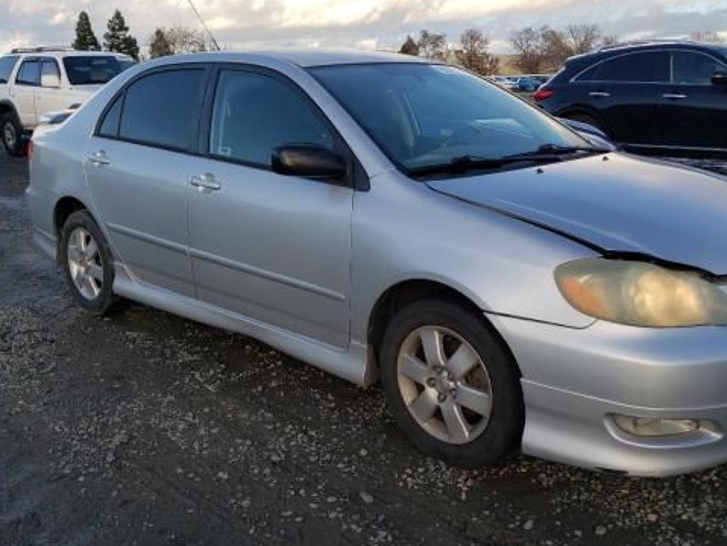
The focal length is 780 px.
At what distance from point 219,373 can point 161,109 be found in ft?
4.84

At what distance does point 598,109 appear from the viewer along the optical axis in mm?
9442

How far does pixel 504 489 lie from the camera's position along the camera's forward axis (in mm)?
2864

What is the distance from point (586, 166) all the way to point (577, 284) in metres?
1.12

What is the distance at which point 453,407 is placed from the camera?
2.95m

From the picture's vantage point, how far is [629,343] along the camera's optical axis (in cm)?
246

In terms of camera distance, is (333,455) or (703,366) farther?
(333,455)

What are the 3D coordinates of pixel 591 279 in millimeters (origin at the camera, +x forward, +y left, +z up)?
(2563, -754, -23)

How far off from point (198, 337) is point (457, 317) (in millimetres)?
2193

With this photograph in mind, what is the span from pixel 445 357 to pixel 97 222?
104 inches

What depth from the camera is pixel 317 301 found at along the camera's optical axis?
339cm

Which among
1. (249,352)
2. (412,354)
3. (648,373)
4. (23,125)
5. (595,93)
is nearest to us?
(648,373)

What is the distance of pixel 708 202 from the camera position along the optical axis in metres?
3.10

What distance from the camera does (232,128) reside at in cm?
385

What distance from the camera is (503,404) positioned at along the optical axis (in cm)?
276

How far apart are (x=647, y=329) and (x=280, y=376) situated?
202 centimetres

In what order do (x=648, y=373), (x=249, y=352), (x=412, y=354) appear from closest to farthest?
(x=648, y=373) < (x=412, y=354) < (x=249, y=352)

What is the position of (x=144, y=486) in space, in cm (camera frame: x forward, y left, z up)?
(303, 83, -81)

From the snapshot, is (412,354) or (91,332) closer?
(412,354)

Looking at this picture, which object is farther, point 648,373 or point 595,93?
point 595,93

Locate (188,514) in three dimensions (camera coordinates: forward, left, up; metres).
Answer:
(2.83, 0.62, -0.86)

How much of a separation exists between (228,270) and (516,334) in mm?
1657

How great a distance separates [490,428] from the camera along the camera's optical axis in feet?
9.24
